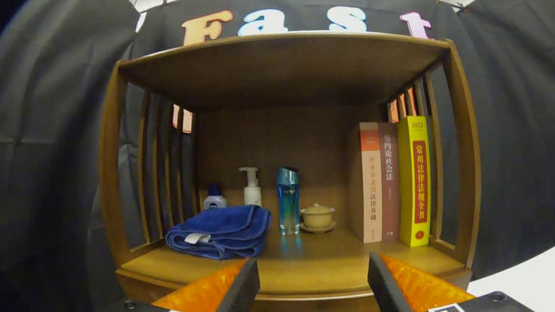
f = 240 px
Q1. distance from camera to pixel (449, 47) in centimetres? Just the number.
A1. 29.4

Q2. what is distance of the folded blue towel at pixel (220, 232) to the camera
I need it in centimetres. Just the number.
A2. 44.4

Q3. Depth of the saucer at pixel (318, 230) from the viewer in centimetres? Just the number.
A3. 57.6

